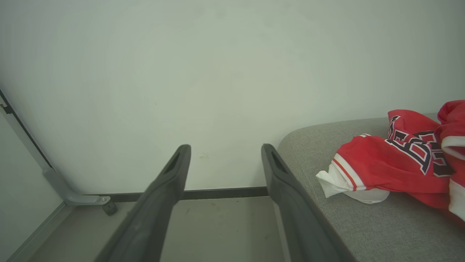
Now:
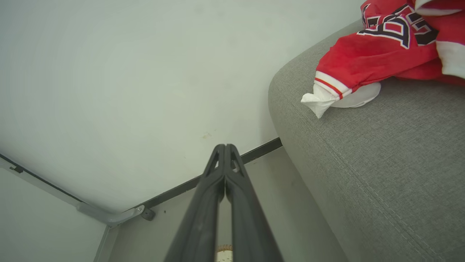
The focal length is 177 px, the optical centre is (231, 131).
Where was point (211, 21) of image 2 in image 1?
[256, 64]
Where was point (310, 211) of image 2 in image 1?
out of view
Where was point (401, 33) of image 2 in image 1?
[423, 159]
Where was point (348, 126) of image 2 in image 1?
[350, 217]
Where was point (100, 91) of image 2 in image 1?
[128, 76]
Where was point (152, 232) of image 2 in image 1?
[105, 228]
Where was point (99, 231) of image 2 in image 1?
[53, 204]
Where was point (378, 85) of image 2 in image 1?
[388, 191]
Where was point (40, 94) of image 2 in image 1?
[72, 54]
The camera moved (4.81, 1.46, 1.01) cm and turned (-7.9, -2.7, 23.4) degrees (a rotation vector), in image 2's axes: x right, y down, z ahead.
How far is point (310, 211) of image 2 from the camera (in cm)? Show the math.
In image 1: out of view, so can't triangulate
Estimated depth ≈ 48.4 cm
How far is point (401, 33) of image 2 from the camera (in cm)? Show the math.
In image 1: (423, 159)
Lens distortion: too large to triangulate
Estimated depth ≈ 17.2 cm
